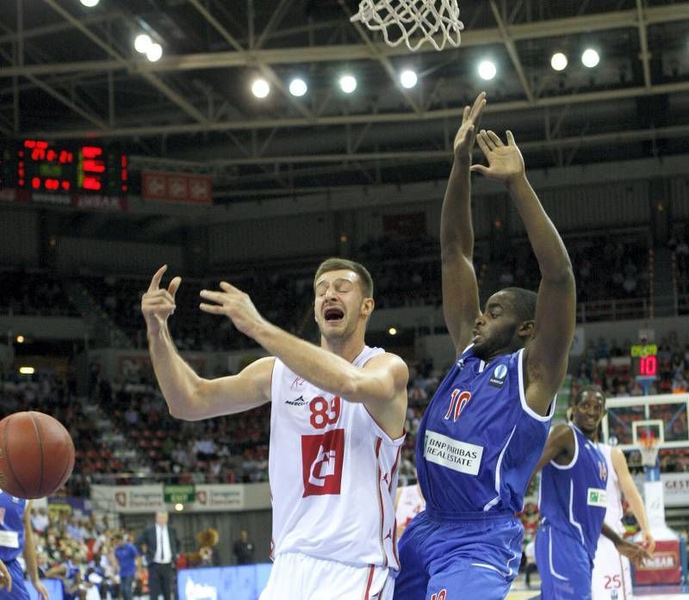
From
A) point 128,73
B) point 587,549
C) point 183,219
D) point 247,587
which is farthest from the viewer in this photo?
point 183,219

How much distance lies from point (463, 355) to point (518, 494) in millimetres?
703

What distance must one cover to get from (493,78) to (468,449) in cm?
2258

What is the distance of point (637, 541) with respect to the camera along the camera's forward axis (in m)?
16.2

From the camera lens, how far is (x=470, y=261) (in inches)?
223

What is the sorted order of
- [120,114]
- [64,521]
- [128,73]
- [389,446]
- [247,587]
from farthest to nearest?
1. [120,114]
2. [128,73]
3. [64,521]
4. [247,587]
5. [389,446]

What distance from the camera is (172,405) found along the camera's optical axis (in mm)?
4793

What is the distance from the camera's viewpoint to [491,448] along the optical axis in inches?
185

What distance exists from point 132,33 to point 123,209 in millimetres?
4569

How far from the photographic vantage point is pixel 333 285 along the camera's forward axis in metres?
4.62

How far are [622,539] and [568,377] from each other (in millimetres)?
20074

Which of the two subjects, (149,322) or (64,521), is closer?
(149,322)

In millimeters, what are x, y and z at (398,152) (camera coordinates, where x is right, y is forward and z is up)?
(1404, 29500, 3842)

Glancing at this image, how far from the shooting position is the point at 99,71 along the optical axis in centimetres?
2489

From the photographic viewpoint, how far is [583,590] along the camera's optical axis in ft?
23.3

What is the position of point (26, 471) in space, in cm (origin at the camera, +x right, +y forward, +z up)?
(-196, 695, -105)

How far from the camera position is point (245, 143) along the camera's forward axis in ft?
101

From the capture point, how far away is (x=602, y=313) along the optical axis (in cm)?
3064

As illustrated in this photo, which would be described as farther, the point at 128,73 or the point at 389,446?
the point at 128,73

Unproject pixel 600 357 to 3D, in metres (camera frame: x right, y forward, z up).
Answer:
(6.49, 28.64, -1.46)

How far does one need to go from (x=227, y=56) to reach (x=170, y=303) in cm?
1774

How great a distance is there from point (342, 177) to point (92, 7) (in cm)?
1324

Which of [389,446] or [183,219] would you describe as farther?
[183,219]
